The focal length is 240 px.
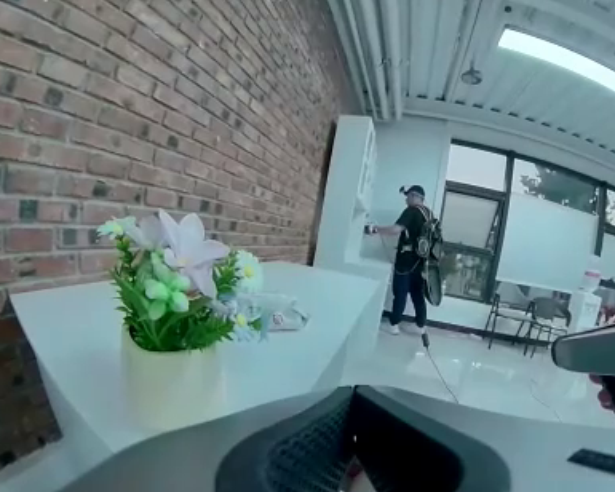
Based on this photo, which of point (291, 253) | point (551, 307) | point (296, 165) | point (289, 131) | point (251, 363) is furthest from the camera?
point (551, 307)

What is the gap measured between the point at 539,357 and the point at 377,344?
2.10 m

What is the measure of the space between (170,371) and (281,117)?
128.0cm

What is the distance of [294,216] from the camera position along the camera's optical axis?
1.56 meters

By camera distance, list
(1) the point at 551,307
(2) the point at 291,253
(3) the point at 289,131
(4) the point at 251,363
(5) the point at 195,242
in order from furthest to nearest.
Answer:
(1) the point at 551,307 → (2) the point at 291,253 → (3) the point at 289,131 → (4) the point at 251,363 → (5) the point at 195,242

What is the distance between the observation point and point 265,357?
1.118 feet

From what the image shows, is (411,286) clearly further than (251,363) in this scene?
Yes

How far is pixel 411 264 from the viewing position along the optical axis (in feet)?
7.48

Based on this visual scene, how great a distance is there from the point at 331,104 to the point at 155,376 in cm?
201.4

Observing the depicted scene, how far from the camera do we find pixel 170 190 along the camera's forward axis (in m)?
0.71

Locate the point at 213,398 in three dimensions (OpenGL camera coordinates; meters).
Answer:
(-0.096, -0.144, -0.204)

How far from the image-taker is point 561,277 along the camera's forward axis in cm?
224.3

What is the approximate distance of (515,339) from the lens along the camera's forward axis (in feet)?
7.25

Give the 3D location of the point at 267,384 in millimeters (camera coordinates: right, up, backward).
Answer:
(-54, -170, -273)

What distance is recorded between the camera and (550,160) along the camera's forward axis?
224.1 centimetres

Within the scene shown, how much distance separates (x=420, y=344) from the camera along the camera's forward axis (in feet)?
6.97

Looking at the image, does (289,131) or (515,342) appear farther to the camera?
(515,342)

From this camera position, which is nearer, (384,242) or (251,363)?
(251,363)

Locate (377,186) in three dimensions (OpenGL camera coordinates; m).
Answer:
(0.839, 0.745, -2.842)

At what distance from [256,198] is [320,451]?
114.4 centimetres

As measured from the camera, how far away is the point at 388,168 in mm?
2805

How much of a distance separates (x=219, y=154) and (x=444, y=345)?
8.353 feet

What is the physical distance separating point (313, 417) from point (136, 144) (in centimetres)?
75.8
